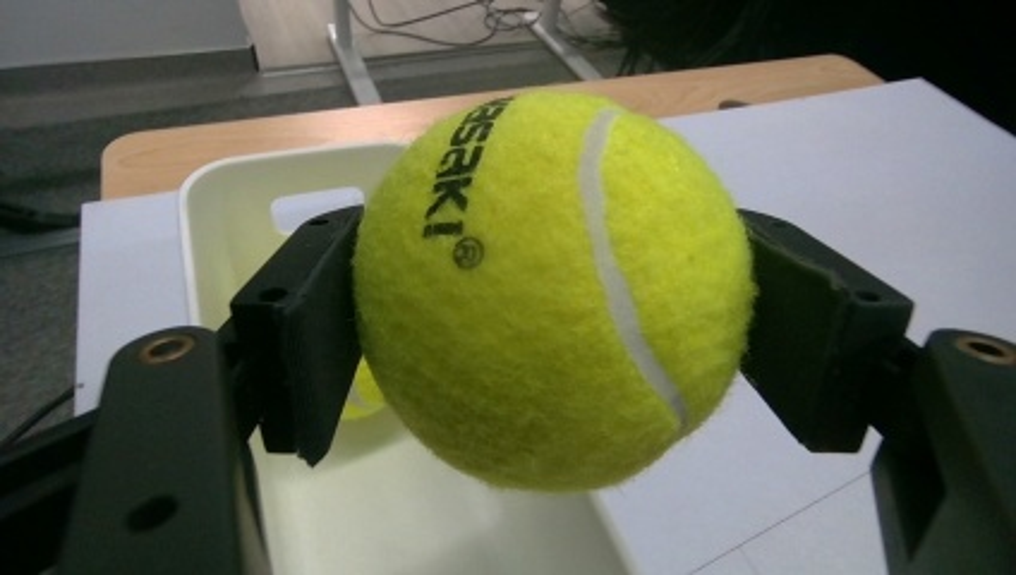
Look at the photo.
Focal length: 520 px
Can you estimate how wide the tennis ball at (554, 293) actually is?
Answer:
6.7 centimetres
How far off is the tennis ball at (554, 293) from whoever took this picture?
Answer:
7.1 centimetres
